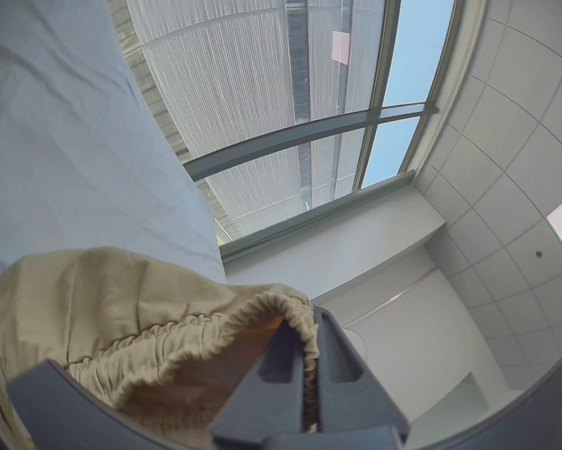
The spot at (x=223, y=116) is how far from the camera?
1.12 m from the camera.

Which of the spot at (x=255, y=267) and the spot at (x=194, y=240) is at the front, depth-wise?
Should be the spot at (x=194, y=240).

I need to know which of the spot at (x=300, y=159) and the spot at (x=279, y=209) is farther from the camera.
The spot at (x=279, y=209) is more distant.

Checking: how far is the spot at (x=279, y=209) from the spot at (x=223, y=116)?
Around 1.07 m, point to point.

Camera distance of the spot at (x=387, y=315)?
It's about 2.20 m away.

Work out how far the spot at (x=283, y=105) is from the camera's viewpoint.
Roughly 1.19 m from the viewpoint.

